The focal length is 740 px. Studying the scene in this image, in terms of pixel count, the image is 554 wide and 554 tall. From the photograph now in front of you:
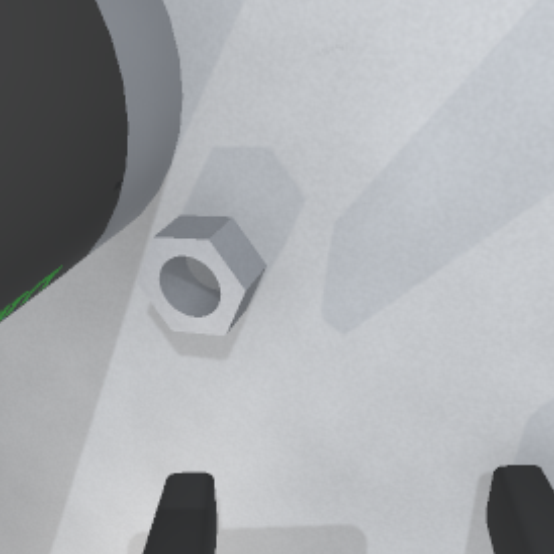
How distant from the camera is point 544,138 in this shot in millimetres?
91

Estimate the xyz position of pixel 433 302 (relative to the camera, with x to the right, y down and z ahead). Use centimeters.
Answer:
(2.3, 0.3, 10.8)

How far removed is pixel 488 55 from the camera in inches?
3.47

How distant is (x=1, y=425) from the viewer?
0.520 feet

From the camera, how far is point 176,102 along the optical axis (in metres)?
0.106

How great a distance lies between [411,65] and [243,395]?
6.4cm

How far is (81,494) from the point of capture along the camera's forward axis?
159 millimetres

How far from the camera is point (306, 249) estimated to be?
0.111 metres

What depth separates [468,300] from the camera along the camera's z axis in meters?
0.105

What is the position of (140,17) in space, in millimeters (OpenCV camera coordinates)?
(-18, -35, 95)

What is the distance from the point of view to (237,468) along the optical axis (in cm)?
13.8
